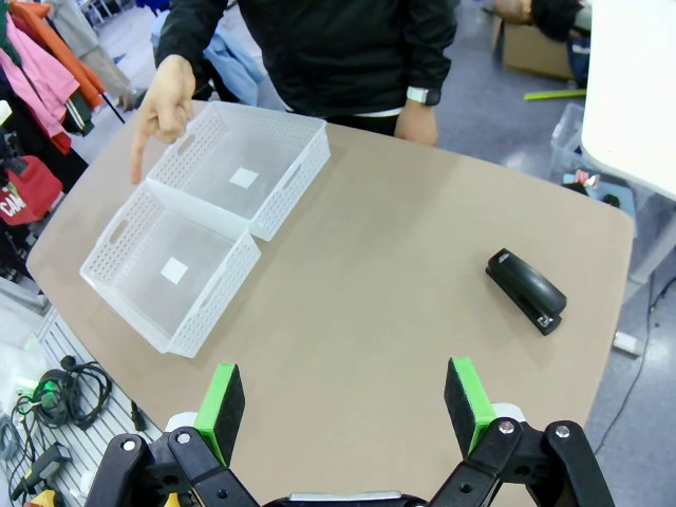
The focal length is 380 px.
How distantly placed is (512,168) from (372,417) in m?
1.575

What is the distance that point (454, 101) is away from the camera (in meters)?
1.939

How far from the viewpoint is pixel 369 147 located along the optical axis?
639 mm

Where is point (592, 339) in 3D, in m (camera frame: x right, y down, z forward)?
(0.321, 0.100, 0.406)

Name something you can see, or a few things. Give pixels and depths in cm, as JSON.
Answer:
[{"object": "stapler", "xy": [524, 287], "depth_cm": 41.6}]

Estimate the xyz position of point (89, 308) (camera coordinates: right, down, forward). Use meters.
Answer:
(-0.487, 0.094, 0.638)

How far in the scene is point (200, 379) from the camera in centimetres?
51.5

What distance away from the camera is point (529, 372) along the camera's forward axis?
0.412 meters

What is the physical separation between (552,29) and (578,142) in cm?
61.9

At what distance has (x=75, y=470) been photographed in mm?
618

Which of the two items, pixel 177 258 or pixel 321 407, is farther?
pixel 177 258

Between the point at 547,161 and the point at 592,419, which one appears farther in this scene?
the point at 547,161

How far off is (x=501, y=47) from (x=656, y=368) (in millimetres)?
2092

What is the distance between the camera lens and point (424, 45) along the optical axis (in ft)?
1.816

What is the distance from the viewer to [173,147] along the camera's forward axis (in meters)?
0.671

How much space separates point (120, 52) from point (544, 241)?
445.5cm

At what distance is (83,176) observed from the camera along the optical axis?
0.868 m

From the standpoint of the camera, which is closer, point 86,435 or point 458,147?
point 86,435
